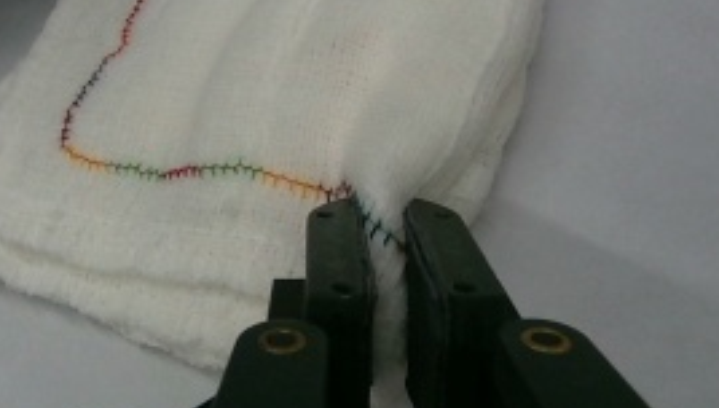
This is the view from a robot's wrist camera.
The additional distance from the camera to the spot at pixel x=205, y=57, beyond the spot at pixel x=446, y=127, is 3.7 cm.
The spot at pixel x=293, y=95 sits 10.8 cm from the camera.
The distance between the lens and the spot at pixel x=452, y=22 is 10.4 cm.
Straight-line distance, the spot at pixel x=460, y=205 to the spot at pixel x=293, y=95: 3.6 cm.
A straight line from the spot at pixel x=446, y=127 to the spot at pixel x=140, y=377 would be 8.1 cm long.
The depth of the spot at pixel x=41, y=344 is 13.4 cm.
